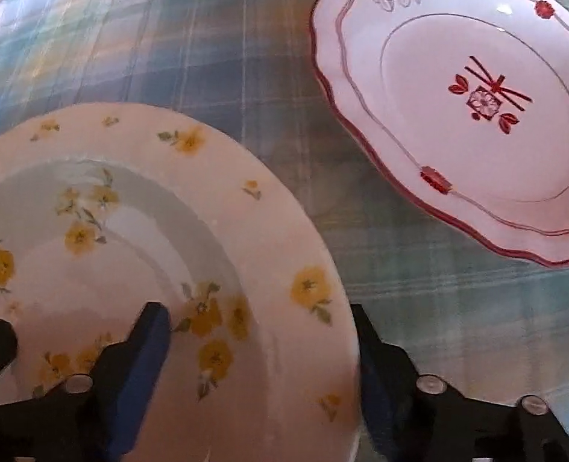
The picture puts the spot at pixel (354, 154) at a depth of 0.147 m.
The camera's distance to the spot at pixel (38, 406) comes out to 0.063 m.
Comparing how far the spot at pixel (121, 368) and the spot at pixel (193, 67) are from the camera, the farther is the spot at pixel (193, 67).
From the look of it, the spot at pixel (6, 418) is 0.058 m from the camera.
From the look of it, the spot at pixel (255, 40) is 0.172 m from the camera.
